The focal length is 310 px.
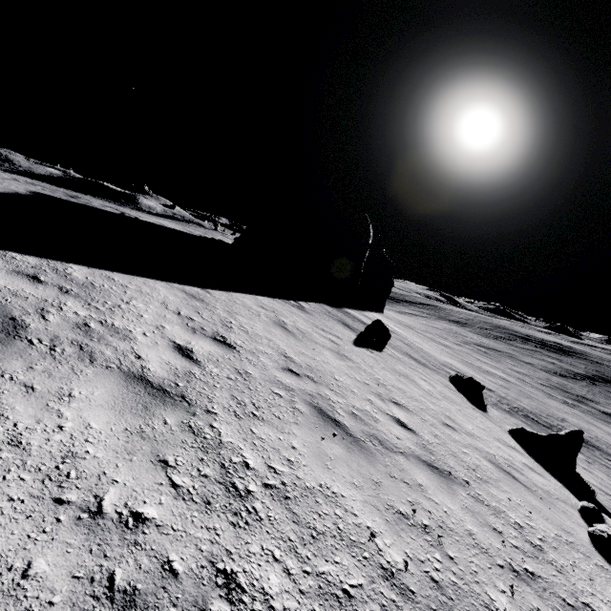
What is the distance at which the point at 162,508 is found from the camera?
212 centimetres

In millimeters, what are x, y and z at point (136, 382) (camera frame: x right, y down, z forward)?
(-1804, 823, 3271)

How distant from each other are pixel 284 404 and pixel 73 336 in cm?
274

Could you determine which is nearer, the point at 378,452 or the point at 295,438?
the point at 295,438

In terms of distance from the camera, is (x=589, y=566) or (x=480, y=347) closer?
(x=589, y=566)

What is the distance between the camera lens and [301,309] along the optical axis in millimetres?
12391

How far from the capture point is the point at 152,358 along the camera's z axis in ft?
12.7

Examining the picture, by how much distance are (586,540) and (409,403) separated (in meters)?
3.47

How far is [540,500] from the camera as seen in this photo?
556 cm

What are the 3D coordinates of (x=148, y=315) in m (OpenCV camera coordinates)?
(-2.57, 0.16, 5.00)

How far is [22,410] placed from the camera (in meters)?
2.30

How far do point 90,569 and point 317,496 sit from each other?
189 cm

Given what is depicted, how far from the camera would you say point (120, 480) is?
2164 millimetres

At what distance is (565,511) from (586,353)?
67468mm

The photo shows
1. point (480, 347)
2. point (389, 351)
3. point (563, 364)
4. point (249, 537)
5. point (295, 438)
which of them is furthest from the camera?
point (563, 364)

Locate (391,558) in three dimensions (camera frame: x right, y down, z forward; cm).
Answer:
(76, 222, 269)

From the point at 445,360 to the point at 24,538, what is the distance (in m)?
23.0

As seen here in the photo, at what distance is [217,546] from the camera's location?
2062 mm

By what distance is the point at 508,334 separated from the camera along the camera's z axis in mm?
57531

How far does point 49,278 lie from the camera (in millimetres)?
4508

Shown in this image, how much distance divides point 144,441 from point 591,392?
145 ft

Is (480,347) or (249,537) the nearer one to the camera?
(249,537)

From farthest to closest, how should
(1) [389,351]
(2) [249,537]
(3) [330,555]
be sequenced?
(1) [389,351], (3) [330,555], (2) [249,537]
